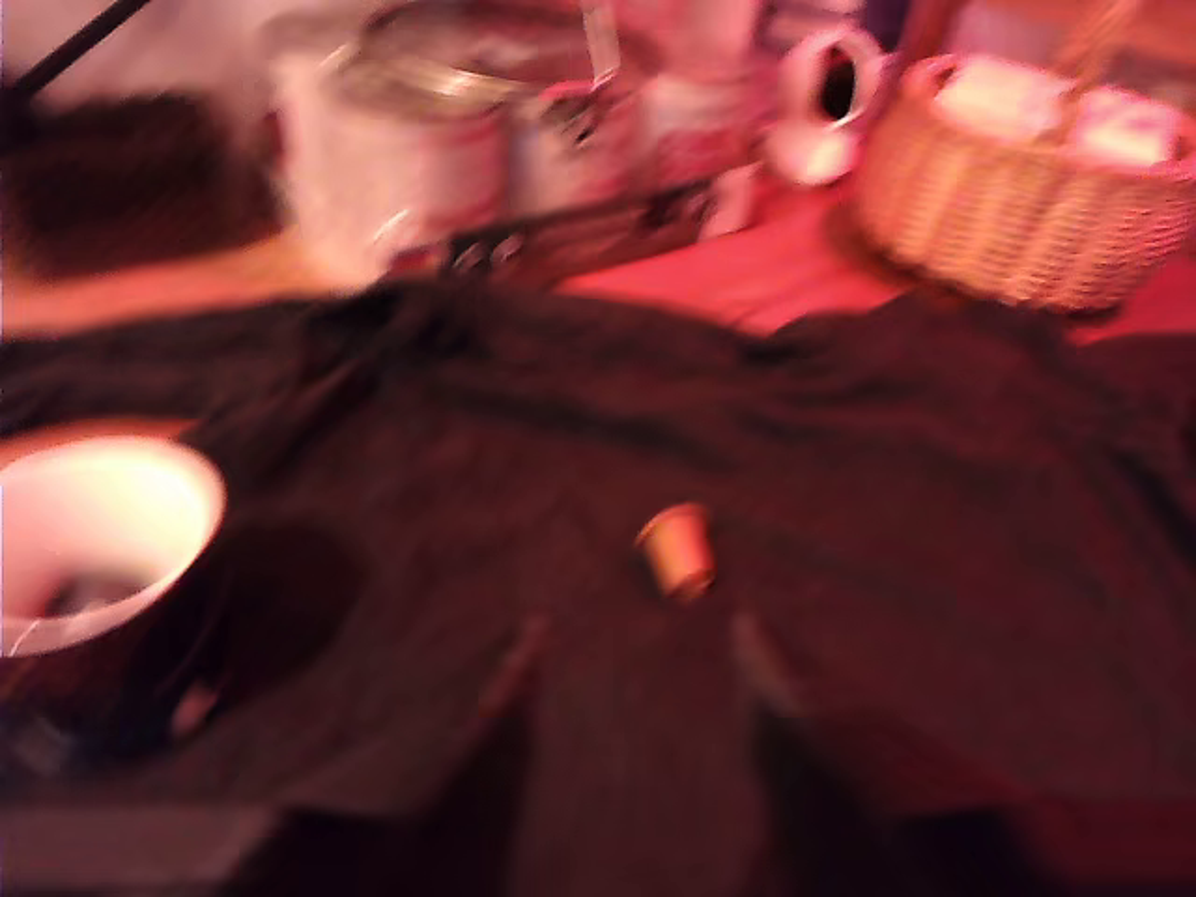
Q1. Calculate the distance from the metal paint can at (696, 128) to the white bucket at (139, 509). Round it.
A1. From the metal paint can at (696, 128) to the white bucket at (139, 509) it is 43 cm.

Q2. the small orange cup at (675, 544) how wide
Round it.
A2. In reality, the small orange cup at (675, 544) is 3 cm wide.

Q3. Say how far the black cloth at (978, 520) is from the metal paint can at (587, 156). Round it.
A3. From the black cloth at (978, 520) to the metal paint can at (587, 156) it is 32 cm.

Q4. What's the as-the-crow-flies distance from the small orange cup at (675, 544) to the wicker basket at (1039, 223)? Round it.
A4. The distance separating the small orange cup at (675, 544) and the wicker basket at (1039, 223) is roughly 37 cm.

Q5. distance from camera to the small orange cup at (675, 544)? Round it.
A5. The camera is separated from the small orange cup at (675, 544) by 37 cm.

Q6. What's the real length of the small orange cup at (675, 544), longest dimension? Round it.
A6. The true length of the small orange cup at (675, 544), not its pixel size, is 4 cm.

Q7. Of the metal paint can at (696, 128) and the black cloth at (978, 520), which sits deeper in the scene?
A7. For the metal paint can at (696, 128) versus the black cloth at (978, 520), the deeper object is the metal paint can.

